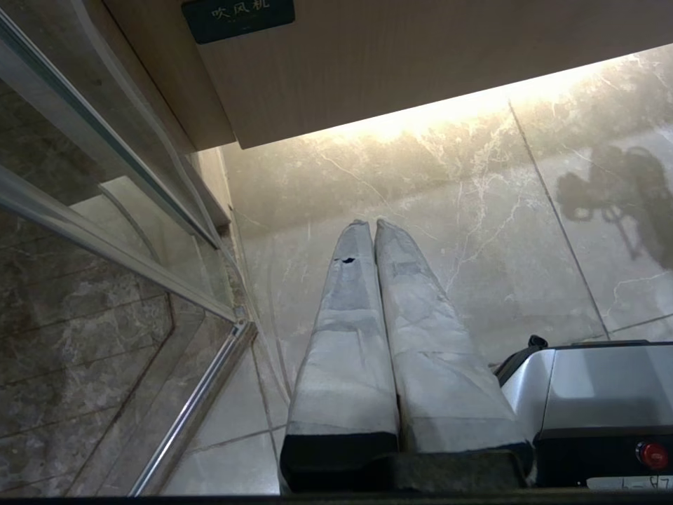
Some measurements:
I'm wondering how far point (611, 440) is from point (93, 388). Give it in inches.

27.2 inches.

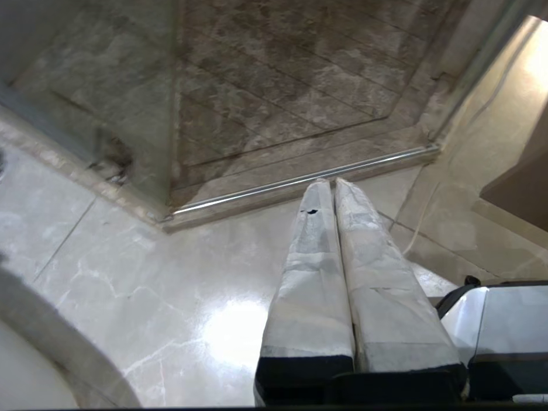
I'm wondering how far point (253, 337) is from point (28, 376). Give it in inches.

13.9 inches.

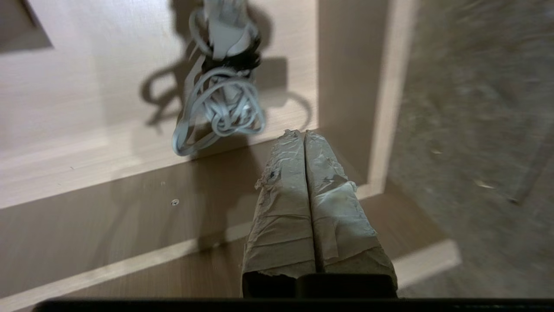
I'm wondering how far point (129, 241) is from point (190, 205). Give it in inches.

2.5 inches.

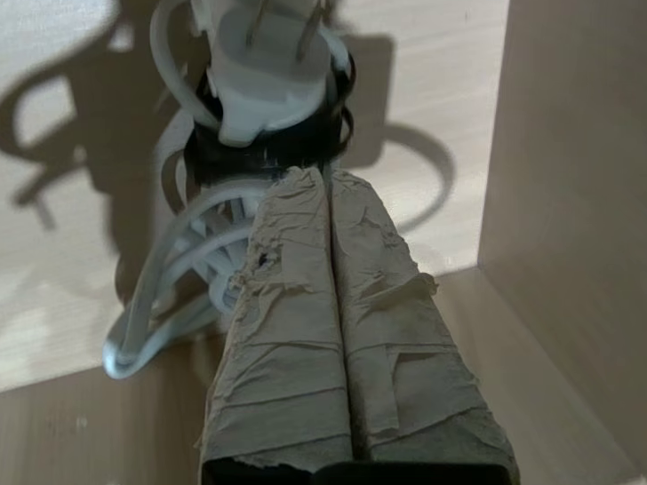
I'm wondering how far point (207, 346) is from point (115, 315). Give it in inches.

1.8 inches.

